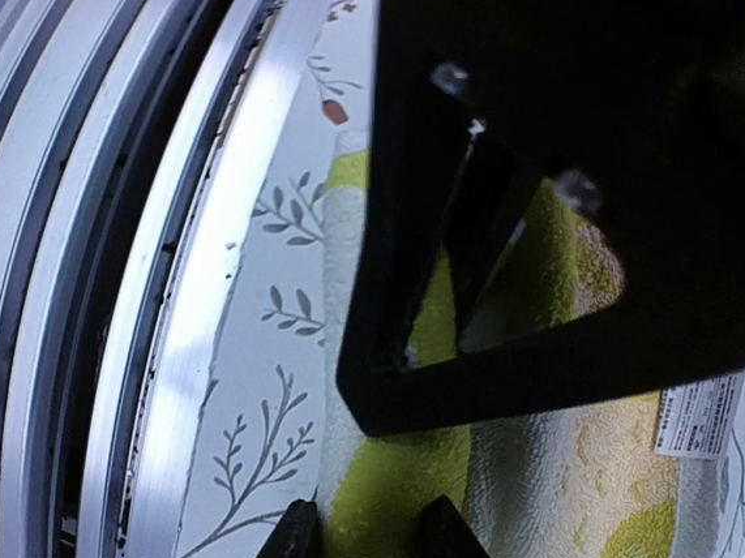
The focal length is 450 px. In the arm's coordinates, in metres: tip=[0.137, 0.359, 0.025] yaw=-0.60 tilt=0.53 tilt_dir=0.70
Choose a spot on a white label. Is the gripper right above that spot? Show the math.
White label: pixel (697, 410)
Going straight down, the gripper lands at: (356, 489)
Gap right in the picture ≈ 0.111 m
Gap up in the picture ≈ 0.011 m
Picture right, in the arm's axes = (cos(yaw), sin(yaw)) = (cos(-0.60), sin(-0.60)) = (0.825, -0.565)
Picture up, in the arm's axes = (-sin(yaw), cos(yaw)) = (0.565, 0.825)
Move = gap right × picture right + gap up × picture up = 0.111 × (0.825, -0.565) + 0.011 × (0.565, 0.825) = (0.098, -0.054) m
Target = tip + move = (0.137, 0.359) + (0.098, -0.054) = (0.235, 0.305) m
Distance to move = √(0.098² + (-0.054)²) = 0.112 m
Lined up (within 0.02 m)? 0.112 ≥ 0.02, so no
